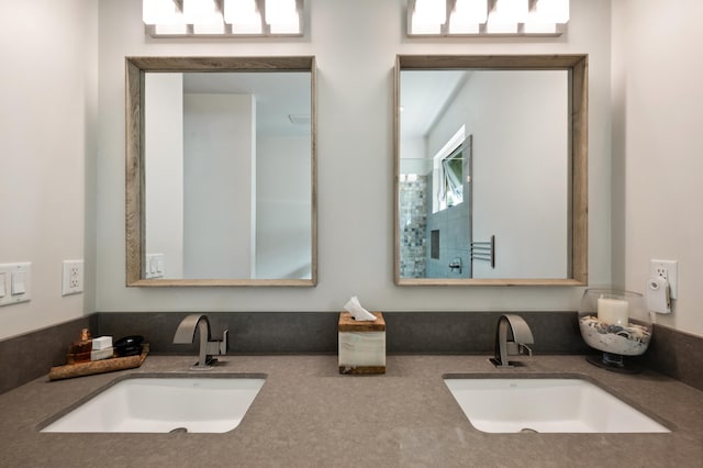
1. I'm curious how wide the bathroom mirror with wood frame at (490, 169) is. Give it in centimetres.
67.2 centimetres.
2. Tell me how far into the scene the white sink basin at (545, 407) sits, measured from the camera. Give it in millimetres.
976 millimetres.
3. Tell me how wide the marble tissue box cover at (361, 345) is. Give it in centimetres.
12.9 centimetres.
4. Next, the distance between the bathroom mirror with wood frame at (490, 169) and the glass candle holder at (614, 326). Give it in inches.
20.8 inches.
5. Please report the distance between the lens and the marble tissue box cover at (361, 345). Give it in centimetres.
96.9 centimetres.
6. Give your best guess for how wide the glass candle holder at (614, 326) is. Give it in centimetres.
17.8 centimetres.
